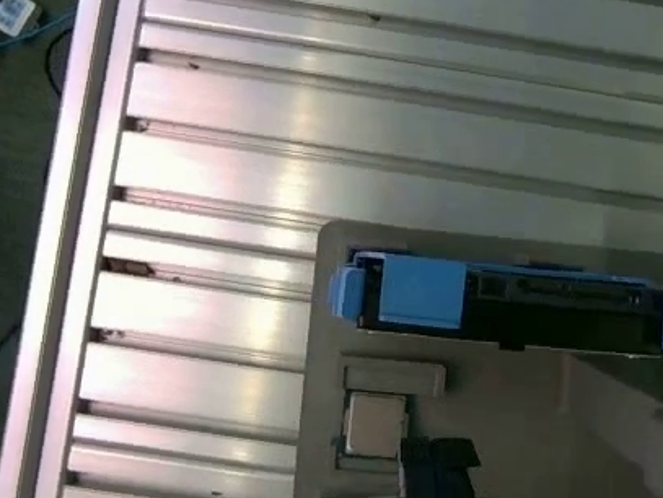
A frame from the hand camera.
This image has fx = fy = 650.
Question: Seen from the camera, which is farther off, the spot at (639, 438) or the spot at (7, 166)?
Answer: the spot at (7, 166)

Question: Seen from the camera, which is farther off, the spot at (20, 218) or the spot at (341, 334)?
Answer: the spot at (20, 218)

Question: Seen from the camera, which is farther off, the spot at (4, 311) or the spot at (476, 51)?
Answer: the spot at (4, 311)

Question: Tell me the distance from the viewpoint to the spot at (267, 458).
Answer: 369mm

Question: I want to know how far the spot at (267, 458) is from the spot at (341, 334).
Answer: 82mm

